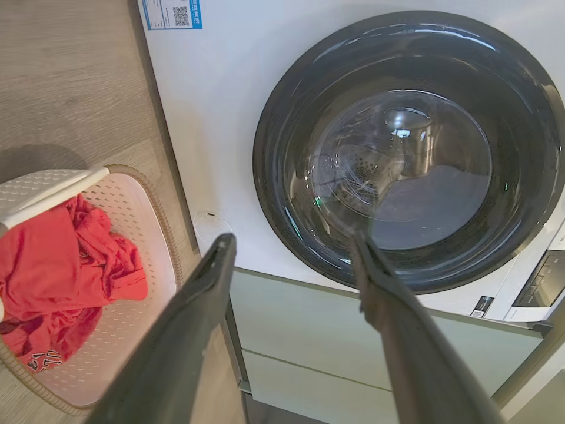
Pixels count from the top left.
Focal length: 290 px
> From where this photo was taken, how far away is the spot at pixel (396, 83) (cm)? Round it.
Approx. 40 centimeters.
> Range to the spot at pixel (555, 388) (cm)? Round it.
Approx. 116 centimeters.
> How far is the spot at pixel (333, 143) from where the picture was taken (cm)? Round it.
Approx. 49 centimeters.
